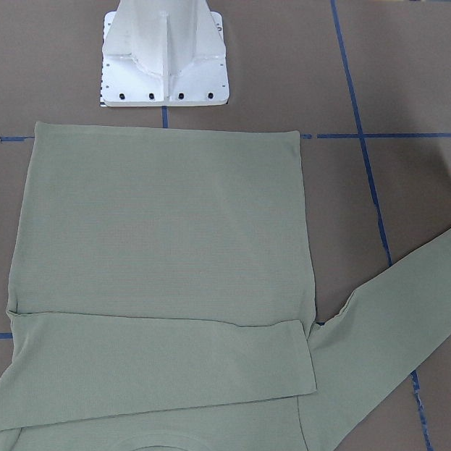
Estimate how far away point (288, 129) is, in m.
1.016
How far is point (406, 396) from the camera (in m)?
0.808
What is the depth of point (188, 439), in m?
0.756
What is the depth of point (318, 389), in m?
0.798
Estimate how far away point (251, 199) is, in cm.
94.1
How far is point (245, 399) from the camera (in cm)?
78.4
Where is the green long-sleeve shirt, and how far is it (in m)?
(171, 359), 0.808 m
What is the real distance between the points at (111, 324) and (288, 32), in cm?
77.8
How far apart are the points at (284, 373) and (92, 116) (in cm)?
62.9
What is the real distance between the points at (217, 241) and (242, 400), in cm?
28.6
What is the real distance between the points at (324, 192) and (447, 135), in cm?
30.5
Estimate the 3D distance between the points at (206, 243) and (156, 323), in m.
0.174
